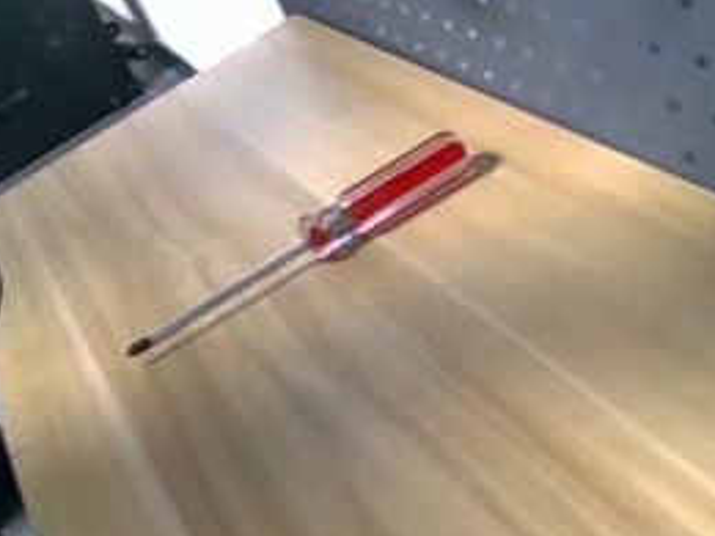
(1) How much is the distance from pixel [471, 204] to pixel [235, 232], in mm?
Solution: I'd say 129 mm.
(2) How far away from the viewer does pixel [631, 166] sit, in mm?
Solution: 453 mm from the camera.
(3) Of pixel [380, 218] and pixel [336, 380], which is a longer way from the camera?
Solution: Pixel [380, 218] is farther.
(4) What's the range from the camera to pixel [235, 232], in mm?
Solution: Pixel [235, 232] sits about 541 mm away.
(5) In this image, which is closer: pixel [378, 64] or pixel [471, 204]?
Solution: Looks like pixel [471, 204].
(6) What's the distance from my viewpoint to pixel [488, 377], in mm?
Solution: It's 383 mm away.
